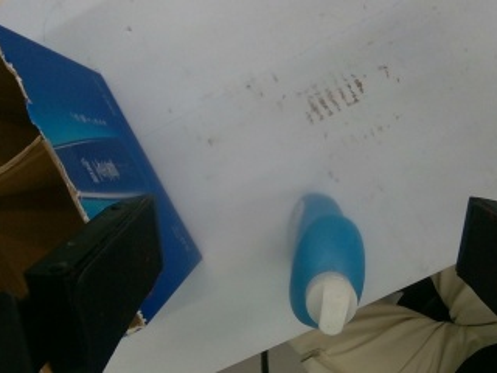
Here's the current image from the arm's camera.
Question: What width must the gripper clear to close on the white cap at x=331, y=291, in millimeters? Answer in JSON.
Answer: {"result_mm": 29}

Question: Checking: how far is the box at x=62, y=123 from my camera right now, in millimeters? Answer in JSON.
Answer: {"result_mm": 249}

